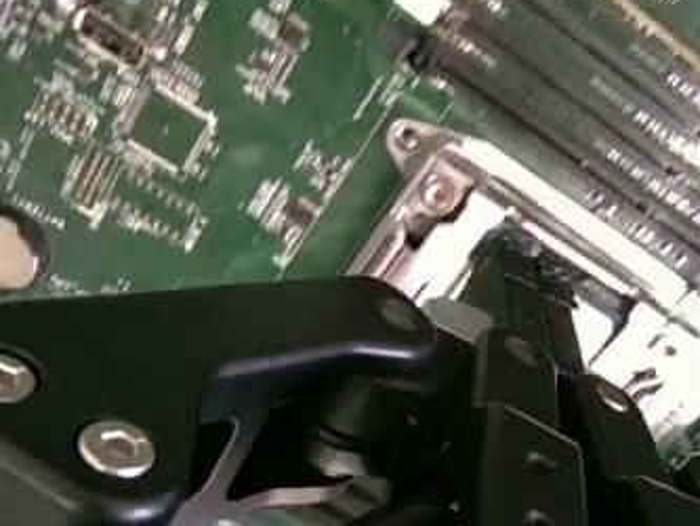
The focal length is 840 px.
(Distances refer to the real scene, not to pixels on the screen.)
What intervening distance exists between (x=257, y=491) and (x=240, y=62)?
0.114 meters

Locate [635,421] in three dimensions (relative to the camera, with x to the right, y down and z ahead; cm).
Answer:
(4.2, 2.3, 11.6)

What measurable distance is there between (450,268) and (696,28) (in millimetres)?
74

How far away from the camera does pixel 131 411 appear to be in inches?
3.12

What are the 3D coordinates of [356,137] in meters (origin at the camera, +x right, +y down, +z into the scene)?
(0.002, -0.028, 0.193)

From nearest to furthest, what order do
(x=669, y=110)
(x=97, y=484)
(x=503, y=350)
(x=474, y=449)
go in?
1. (x=97, y=484)
2. (x=474, y=449)
3. (x=503, y=350)
4. (x=669, y=110)

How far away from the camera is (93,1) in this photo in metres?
0.179

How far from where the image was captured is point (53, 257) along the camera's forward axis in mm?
216

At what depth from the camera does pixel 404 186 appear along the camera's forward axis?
0.192 m

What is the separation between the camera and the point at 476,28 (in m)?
0.176

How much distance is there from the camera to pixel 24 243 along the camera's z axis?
0.683 ft

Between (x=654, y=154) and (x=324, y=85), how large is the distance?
7.4 cm

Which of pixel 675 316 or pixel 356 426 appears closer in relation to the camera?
pixel 356 426

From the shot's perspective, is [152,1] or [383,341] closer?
[383,341]

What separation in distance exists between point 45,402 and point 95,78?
0.439 feet

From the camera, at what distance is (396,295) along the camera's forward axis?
12.0 centimetres

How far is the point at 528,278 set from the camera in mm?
148

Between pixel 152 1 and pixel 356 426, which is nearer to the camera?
pixel 356 426

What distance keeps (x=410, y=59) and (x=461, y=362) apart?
0.245ft

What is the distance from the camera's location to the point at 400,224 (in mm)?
194

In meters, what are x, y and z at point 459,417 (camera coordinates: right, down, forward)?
(0.014, 0.020, 0.104)

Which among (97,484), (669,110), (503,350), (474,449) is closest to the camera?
(97,484)
